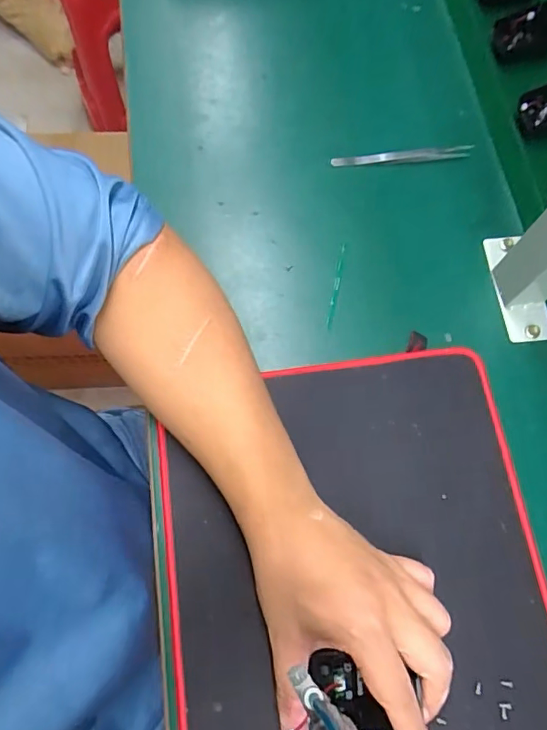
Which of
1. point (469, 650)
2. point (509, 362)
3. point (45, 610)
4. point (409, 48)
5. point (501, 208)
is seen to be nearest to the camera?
point (45, 610)

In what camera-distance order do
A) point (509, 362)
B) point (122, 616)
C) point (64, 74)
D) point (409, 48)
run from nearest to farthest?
point (122, 616), point (509, 362), point (409, 48), point (64, 74)

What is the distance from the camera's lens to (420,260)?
1.446 feet

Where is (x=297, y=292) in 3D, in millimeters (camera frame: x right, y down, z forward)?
(21, -62, 428)

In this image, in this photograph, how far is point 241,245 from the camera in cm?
44.2

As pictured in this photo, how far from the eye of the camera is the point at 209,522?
14.24 inches

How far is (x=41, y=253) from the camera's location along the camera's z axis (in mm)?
285

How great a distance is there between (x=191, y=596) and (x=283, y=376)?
178 millimetres

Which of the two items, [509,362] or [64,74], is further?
[64,74]

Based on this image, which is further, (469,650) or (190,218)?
(190,218)

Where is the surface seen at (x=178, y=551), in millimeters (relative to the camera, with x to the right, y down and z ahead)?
(-70, 138, 366)

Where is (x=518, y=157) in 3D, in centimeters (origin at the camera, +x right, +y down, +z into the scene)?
(27.0, -22.8, 54.5)

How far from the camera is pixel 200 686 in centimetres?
33.7

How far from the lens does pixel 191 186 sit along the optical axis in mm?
466

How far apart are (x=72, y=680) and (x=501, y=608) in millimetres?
283

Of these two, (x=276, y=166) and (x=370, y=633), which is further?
(x=276, y=166)

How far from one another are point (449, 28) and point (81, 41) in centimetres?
73.8

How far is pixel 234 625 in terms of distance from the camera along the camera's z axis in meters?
0.345

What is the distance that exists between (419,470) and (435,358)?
0.092m

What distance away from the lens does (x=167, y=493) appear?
37.0 centimetres

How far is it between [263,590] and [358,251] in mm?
290

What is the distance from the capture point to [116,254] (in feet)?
1.063

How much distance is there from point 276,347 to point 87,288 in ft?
0.524
